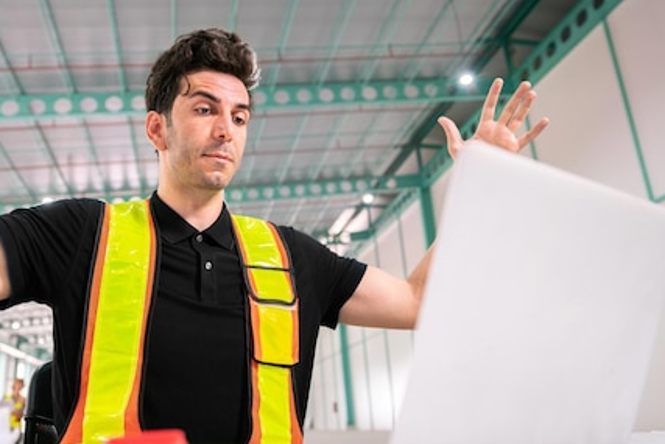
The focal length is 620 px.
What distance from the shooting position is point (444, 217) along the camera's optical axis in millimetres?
647

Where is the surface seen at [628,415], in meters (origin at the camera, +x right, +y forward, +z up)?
(0.47, 1.03, -0.30)

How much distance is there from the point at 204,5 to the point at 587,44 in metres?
4.66

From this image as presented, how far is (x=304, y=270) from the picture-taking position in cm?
208

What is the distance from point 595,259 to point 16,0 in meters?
7.87

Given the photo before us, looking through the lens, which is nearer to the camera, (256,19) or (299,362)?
(299,362)

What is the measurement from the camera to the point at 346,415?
17068 millimetres

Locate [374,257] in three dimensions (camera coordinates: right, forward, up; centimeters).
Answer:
(105, 1593, -90)

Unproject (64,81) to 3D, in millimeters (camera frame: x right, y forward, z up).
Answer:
(-3838, 8685, 2006)

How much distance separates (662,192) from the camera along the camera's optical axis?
6490 millimetres

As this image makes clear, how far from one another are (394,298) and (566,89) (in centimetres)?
668

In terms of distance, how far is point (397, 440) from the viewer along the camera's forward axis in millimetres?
665

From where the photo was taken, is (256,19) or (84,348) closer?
(84,348)

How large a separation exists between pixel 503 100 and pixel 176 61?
7821 millimetres

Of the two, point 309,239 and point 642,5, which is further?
point 642,5

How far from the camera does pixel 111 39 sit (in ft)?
25.8

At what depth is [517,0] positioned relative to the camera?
8308 mm

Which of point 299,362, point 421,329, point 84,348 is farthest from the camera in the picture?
point 299,362

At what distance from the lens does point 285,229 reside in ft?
7.26

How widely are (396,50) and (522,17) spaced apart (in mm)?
1764

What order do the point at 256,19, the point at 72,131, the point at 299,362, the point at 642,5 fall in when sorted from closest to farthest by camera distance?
1. the point at 299,362
2. the point at 642,5
3. the point at 256,19
4. the point at 72,131

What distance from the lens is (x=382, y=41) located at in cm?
868

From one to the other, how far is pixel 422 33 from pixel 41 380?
24.9 ft
